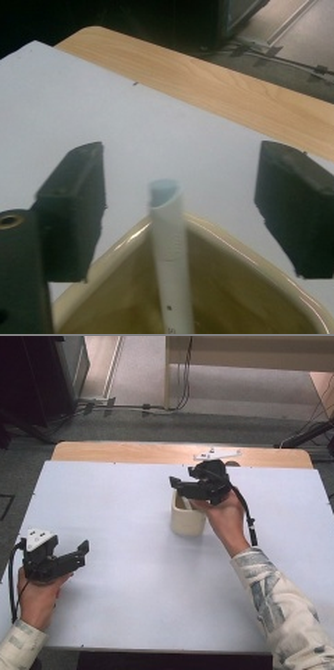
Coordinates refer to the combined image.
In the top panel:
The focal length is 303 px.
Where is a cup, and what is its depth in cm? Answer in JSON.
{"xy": [241, 293], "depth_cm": 12.6}
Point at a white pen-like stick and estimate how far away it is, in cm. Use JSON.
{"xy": [172, 256], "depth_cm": 11.0}
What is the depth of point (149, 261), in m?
0.13
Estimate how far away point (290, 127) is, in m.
0.32
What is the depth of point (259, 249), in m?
0.22
